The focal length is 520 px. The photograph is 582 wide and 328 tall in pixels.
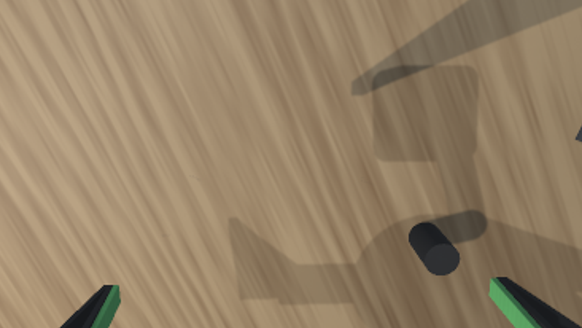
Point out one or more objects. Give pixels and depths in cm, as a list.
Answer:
- cap [433,249]: 25.0 cm

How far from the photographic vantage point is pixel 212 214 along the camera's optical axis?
26.5cm

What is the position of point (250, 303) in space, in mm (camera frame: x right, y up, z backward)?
(-23, -76, -281)

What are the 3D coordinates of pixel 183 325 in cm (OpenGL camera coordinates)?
(-6.0, -8.9, -28.2)

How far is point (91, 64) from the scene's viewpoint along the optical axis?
23.9 centimetres

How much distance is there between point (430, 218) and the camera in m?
0.275

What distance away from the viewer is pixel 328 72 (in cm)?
24.9

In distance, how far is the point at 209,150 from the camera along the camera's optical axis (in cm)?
25.6

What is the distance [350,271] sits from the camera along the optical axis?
0.920 feet

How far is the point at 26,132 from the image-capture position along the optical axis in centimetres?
24.6

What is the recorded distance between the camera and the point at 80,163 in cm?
25.2
